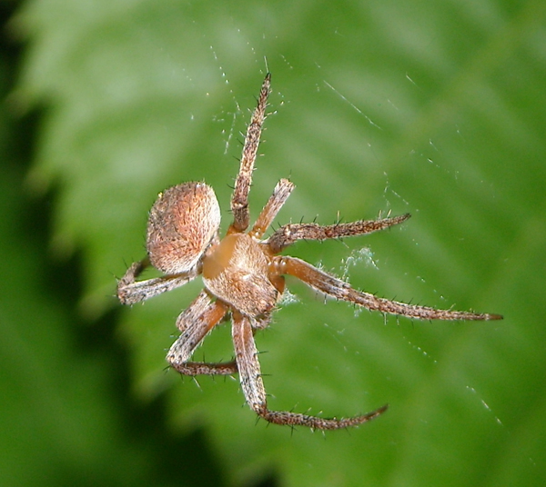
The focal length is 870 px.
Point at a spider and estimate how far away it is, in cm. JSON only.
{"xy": [246, 275], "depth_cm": 4.9}
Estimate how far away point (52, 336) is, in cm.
6.2
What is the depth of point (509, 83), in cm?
3.9
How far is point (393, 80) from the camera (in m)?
0.04
